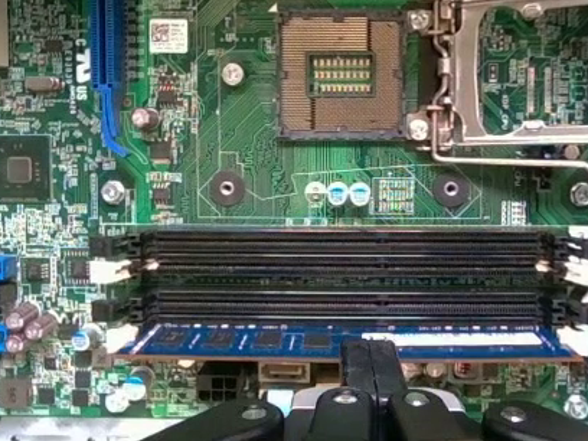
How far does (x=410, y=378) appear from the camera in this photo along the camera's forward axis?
185 millimetres

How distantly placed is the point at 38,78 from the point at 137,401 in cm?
11.6

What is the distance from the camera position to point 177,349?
18.3 centimetres

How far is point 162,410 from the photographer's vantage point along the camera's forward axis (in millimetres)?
205

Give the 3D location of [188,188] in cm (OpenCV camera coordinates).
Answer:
(-3.6, -1.1, 19.5)

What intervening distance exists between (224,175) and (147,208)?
0.094 ft

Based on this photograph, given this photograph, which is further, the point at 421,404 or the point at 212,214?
the point at 212,214

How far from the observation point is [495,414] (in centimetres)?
11.0

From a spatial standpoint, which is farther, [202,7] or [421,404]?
[202,7]

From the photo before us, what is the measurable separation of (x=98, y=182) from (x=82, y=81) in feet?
0.114

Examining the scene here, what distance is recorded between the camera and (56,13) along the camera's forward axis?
193 millimetres

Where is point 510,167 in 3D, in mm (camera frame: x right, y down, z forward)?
(72, -17, 184)

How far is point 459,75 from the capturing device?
178 millimetres

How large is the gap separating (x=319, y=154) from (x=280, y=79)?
2.8 centimetres

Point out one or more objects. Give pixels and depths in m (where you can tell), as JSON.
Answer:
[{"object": "ram", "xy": [342, 337]}, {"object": "open CPU socket", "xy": [336, 71], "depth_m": 0.185}]

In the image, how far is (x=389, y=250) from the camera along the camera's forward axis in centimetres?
18.7

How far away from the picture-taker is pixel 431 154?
184mm
